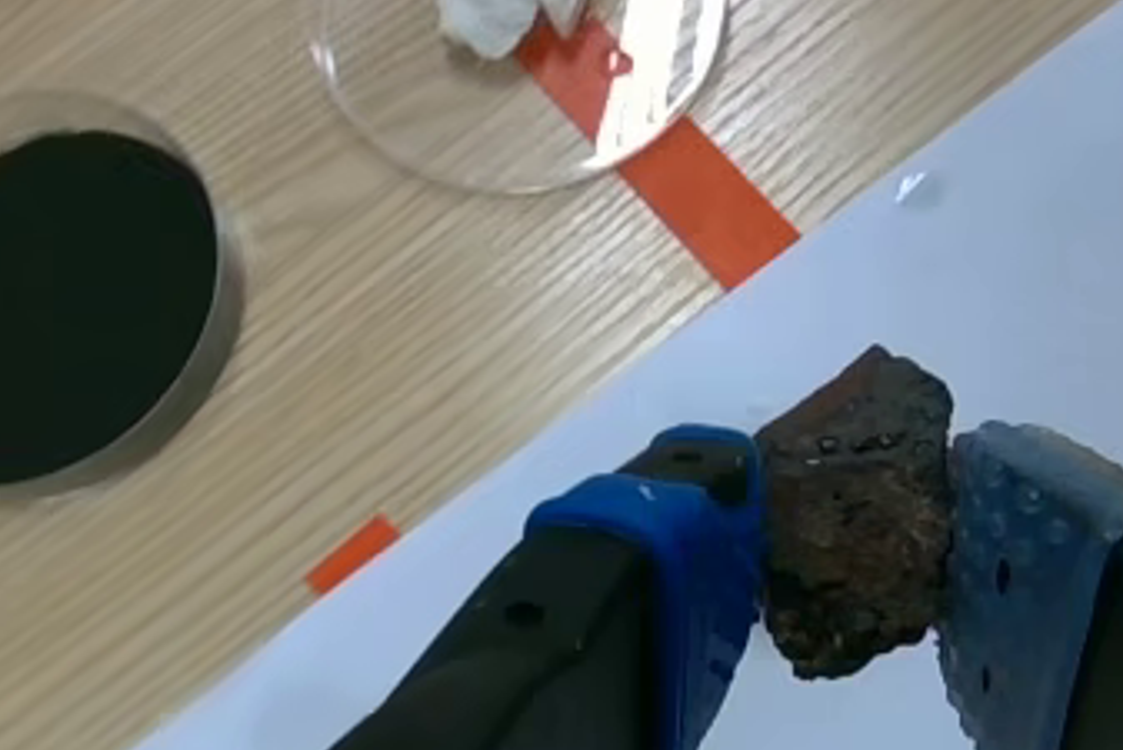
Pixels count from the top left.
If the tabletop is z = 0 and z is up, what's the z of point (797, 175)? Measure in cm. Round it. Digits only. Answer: 0
